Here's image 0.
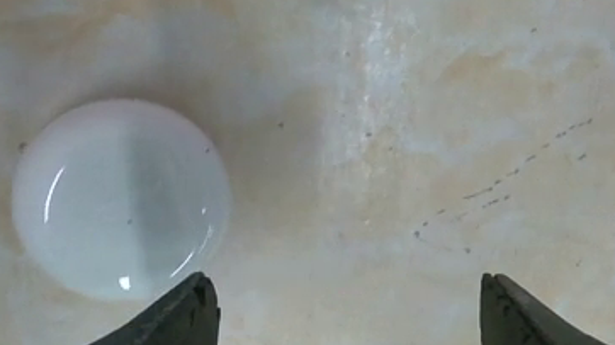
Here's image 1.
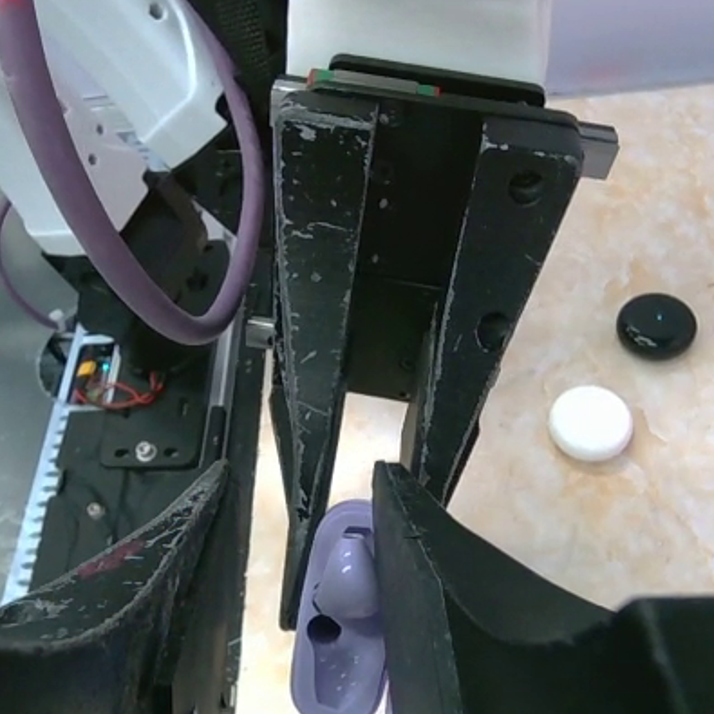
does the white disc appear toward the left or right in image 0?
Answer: Left.
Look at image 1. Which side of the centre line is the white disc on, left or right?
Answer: Right.
